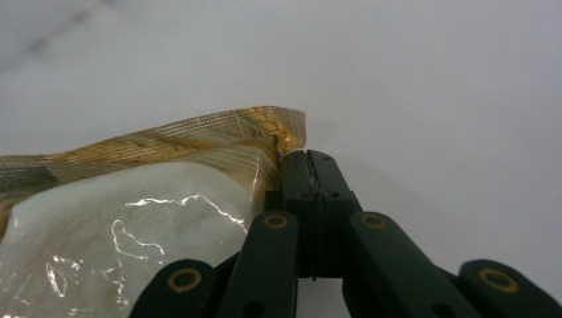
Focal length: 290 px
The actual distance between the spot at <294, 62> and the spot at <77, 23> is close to 0.106 metres.
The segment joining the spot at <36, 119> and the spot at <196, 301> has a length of 0.124 metres.
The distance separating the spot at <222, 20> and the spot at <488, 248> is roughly 0.150 metres.
